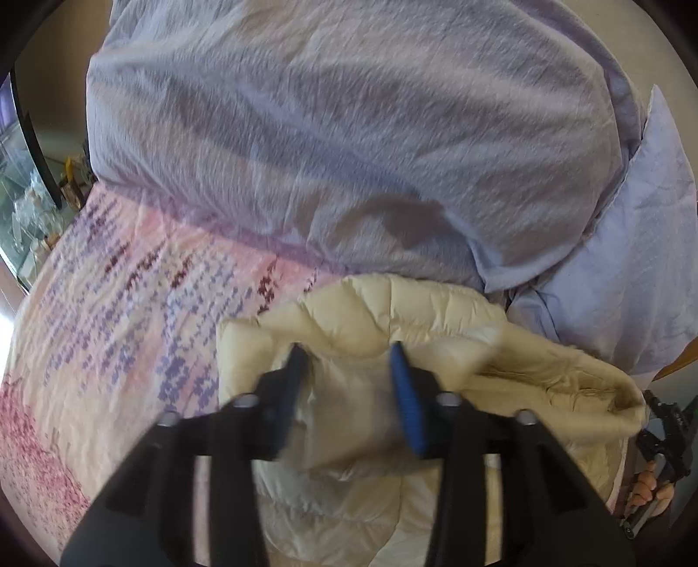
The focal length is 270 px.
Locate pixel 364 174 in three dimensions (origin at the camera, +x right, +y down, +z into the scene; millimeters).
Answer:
(12, -78, 180)

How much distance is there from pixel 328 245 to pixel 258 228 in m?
0.065

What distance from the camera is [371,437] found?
3.82 inches

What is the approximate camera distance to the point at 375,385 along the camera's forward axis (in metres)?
0.109

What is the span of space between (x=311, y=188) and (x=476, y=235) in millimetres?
133

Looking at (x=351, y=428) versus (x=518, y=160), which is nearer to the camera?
(x=351, y=428)

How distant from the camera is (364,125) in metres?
0.139

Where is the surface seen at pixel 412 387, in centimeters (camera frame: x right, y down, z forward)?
(2.2, 3.6, 8.7)

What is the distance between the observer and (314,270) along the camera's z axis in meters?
0.249

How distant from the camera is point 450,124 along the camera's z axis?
0.418 ft

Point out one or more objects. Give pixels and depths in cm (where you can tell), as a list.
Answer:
- pillow (633, 261)
- bulky lilac duvet (349, 131): 14.4 cm

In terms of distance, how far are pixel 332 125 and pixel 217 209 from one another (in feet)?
0.410

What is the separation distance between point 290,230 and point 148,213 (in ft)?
0.560

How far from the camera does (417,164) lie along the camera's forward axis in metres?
0.151

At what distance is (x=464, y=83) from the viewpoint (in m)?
0.108

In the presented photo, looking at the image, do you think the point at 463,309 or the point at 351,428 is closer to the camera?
the point at 351,428

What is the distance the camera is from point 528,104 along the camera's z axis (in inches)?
4.21
